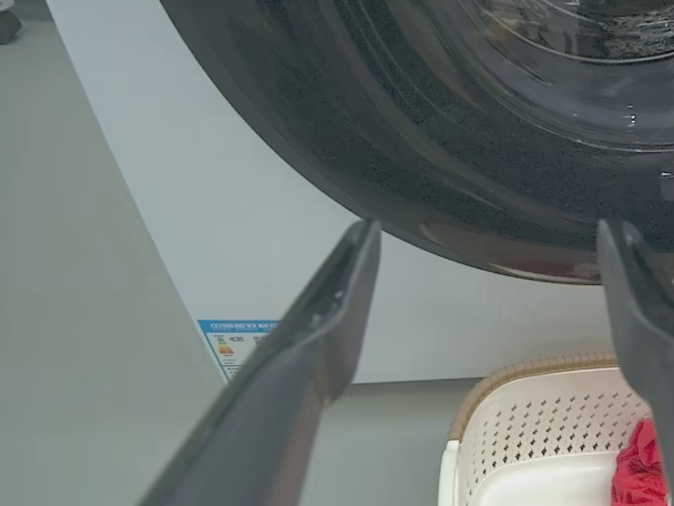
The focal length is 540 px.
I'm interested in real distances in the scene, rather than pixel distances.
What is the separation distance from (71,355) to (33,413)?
0.06 meters

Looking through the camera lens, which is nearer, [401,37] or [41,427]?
[401,37]

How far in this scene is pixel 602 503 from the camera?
40.4 cm

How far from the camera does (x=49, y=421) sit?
1.725 feet

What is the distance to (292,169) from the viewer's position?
0.35 metres

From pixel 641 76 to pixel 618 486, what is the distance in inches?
12.33

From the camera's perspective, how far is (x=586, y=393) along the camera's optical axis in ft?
1.36

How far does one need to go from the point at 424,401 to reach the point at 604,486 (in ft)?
0.57

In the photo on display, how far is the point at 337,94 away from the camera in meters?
0.29

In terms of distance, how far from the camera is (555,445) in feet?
1.45

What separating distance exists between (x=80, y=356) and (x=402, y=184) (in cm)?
37.7

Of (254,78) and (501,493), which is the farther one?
(501,493)

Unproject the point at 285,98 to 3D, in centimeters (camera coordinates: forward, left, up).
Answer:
(29.3, 2.6, 8.1)

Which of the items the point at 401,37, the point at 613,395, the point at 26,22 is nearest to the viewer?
the point at 401,37

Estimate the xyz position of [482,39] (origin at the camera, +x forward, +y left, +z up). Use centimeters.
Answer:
(28.1, -7.8, 11.8)

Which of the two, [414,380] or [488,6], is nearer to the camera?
[488,6]

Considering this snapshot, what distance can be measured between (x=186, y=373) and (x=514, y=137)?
0.38 meters

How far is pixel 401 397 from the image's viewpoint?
515mm

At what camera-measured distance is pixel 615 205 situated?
1.037ft

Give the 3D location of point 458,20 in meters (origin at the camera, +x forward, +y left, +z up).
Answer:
(0.275, -0.063, 0.124)

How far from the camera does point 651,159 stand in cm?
30.0

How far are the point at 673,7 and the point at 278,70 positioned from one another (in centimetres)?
22.9

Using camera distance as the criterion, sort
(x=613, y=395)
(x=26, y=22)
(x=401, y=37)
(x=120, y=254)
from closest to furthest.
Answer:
(x=401, y=37)
(x=613, y=395)
(x=120, y=254)
(x=26, y=22)
